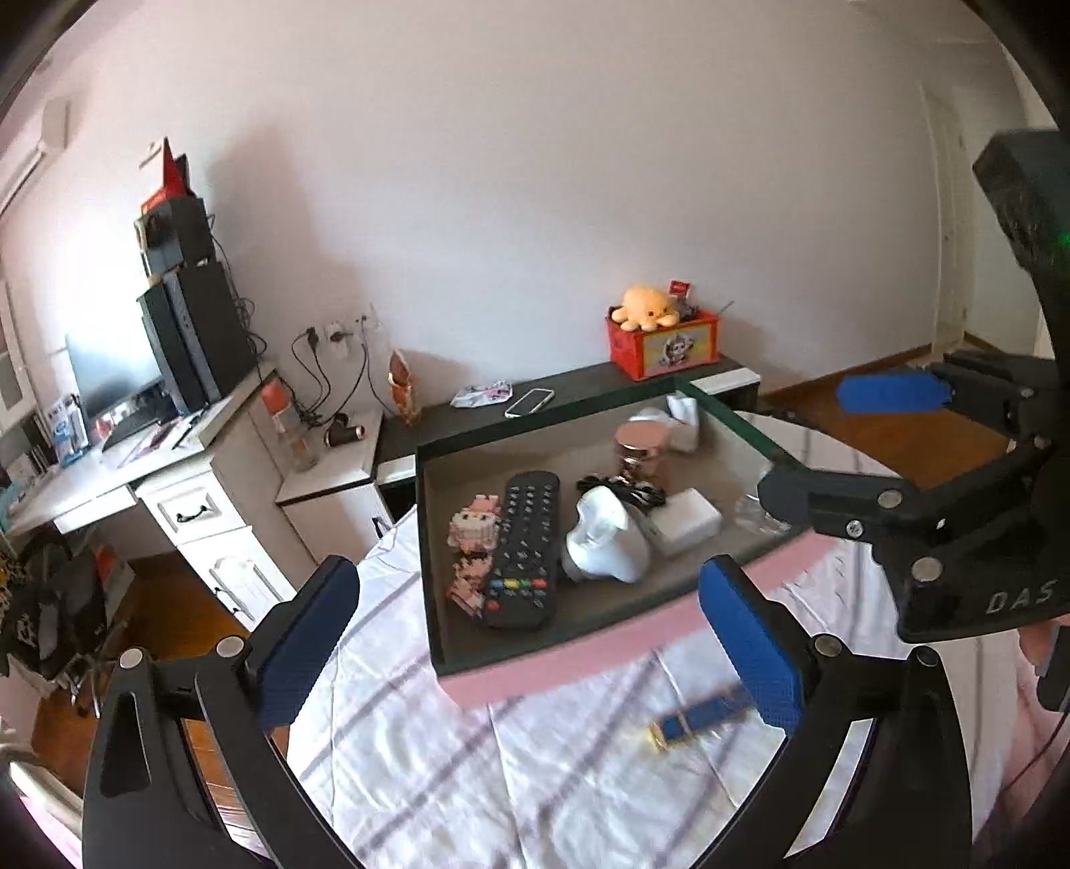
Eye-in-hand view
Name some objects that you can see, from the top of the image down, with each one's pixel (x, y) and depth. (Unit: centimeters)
1. orange plush toy: [647, 309], 113.9 cm
2. red box: [642, 355], 119.0 cm
3. white smartphone: [534, 400], 122.1 cm
4. white plastic device: [683, 424], 35.7 cm
5. rose gold jar: [640, 445], 31.9 cm
6. black coiled cable: [643, 495], 29.9 cm
7. white power adapter: [687, 519], 28.0 cm
8. pink cartoon figurine: [473, 529], 30.8 cm
9. white plastic device: [606, 541], 23.7 cm
10. pink cartoon figurine: [475, 570], 27.4 cm
11. black remote control: [520, 593], 24.1 cm
12. pink cartoon figurine: [463, 593], 26.1 cm
13. pink storage box: [596, 627], 19.6 cm

